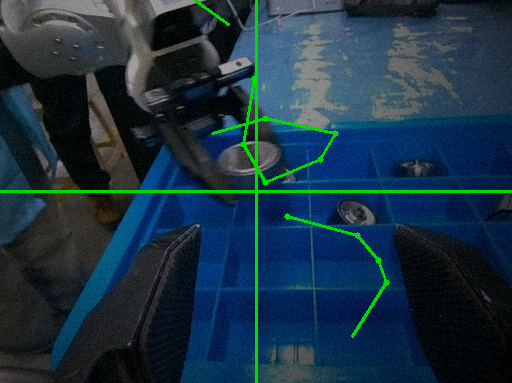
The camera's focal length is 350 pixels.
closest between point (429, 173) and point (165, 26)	point (165, 26)
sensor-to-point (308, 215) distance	28.2 cm
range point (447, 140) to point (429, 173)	3.4 cm
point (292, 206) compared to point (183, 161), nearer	point (183, 161)
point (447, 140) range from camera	28.9 cm
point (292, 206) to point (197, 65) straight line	12.5 cm
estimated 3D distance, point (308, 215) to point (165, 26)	16.7 cm
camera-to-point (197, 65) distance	23.1 cm
